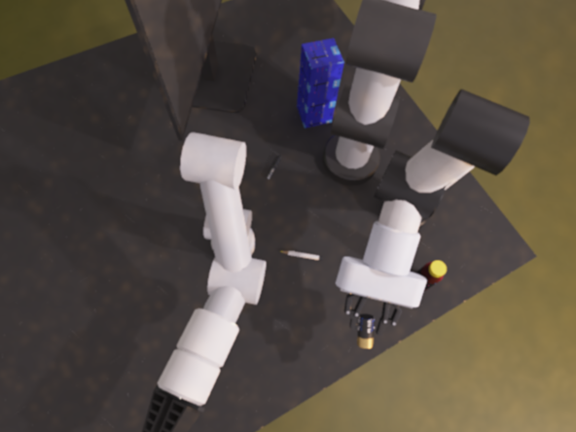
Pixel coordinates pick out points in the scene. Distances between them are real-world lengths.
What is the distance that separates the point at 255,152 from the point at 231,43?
342 mm

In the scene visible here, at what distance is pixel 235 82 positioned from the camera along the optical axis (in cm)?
108.8

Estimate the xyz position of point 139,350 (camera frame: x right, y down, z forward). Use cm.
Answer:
(-29.4, 26.8, 83.4)

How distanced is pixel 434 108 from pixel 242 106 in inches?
54.00

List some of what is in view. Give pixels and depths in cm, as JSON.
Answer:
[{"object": "box", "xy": [318, 82], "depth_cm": 90.4}, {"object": "bottle", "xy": [432, 272], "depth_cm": 80.8}, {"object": "battery", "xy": [365, 331], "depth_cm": 67.2}]

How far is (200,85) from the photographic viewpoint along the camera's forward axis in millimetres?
1081

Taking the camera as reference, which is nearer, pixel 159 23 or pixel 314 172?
pixel 159 23

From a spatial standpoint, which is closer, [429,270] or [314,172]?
[429,270]

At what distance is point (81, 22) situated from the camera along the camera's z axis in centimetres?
224.1

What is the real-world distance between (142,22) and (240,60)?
541 millimetres

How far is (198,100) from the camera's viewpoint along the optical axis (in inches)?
41.79

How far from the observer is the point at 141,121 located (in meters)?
1.044

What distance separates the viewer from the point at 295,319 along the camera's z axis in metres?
0.865

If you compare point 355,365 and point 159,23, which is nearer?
point 159,23

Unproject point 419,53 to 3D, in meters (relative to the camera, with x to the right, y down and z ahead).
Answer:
(0.195, -0.240, 0.612)

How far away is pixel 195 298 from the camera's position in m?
0.877

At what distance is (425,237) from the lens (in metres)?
0.944

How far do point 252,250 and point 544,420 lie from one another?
4.643 feet
